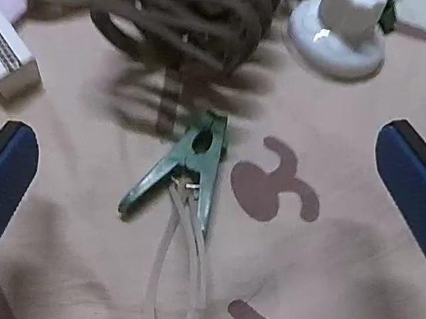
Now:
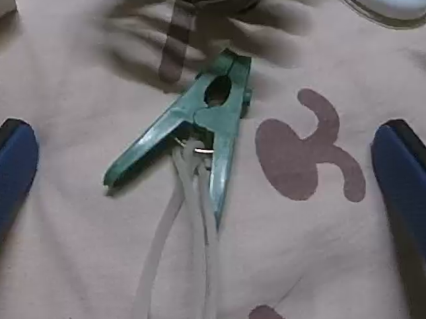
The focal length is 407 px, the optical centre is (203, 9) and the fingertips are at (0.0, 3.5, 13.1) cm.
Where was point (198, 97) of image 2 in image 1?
[188, 146]
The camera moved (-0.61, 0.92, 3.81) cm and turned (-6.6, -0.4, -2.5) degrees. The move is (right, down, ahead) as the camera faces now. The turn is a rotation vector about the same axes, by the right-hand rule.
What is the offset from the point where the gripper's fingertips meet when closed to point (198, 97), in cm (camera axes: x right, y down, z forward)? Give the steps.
Match in image 1: (188, 146)
Lens distortion: too large to triangulate
Depth by eye ≈ 10.6 cm
Right of the camera = (x - centre x) · depth / focal length = (198 - 203) · 10.6 / 407 = -0.1 cm
Down from the camera = (y - centre y) · depth / focal length = (97 - 9) · 10.6 / 407 = 2.3 cm
From the fingertips = (right, down, depth) - fingertips = (-0.1, 2.3, 10.6) - (0.0, 3.5, 13.1) = (-0.1, -1.2, -2.5) cm
Between the fingers? maybe
